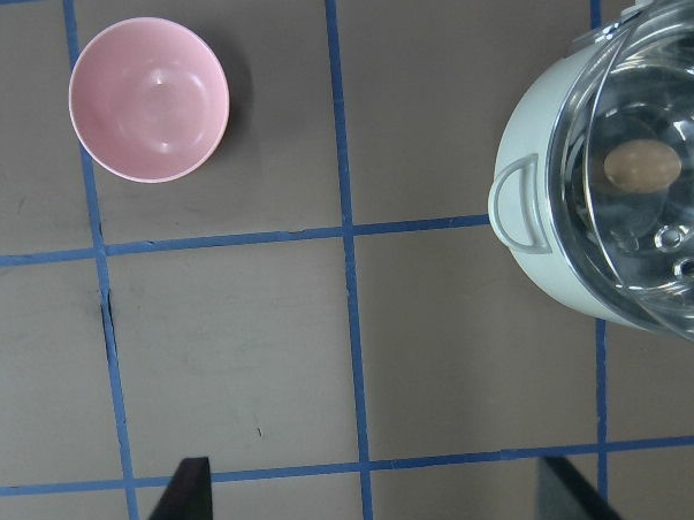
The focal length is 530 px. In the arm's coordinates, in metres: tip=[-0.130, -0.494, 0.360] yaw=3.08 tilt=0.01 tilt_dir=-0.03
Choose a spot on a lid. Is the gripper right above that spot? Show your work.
Lid: at (639, 144)
Where the gripper would land: (346, 297)
Error right in the image ≈ 0.242 m
Error up in the image ≈ 0.135 m
Image right, in the arm's axes = (cos(yaw), sin(yaw)) = (cos(3.08), sin(3.08)) = (-0.998, 0.062)
Image up, in the arm's axes = (-sin(yaw), cos(yaw)) = (-0.062, -0.998)
Move = error right × image right + error up × image up = 0.242 × (-0.998, 0.062) + 0.135 × (-0.062, -0.998) = (-0.250, -0.120) m
New position = tip + move = (-0.130, -0.494) + (-0.250, -0.120) = (-0.380, -0.614) m
Distance to move = √((-0.250)² + (-0.120)²) = 0.277 m
Lined up (within 0.02 m)? 0.277 ≥ 0.02, so no
